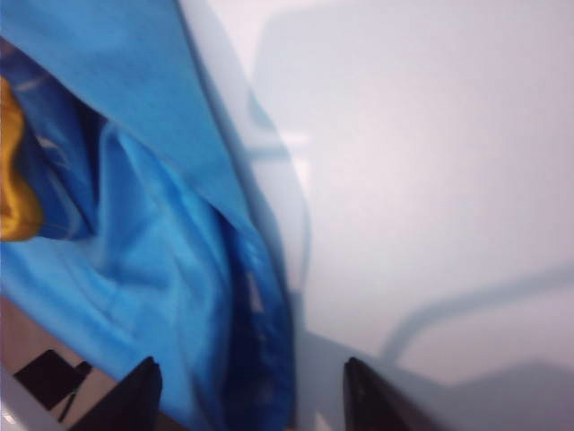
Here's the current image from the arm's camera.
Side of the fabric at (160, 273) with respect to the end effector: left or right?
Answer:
left
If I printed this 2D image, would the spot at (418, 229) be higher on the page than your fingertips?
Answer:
yes
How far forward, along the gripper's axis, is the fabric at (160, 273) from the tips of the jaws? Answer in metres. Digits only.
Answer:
0.056
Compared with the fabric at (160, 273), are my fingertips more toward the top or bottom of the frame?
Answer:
bottom
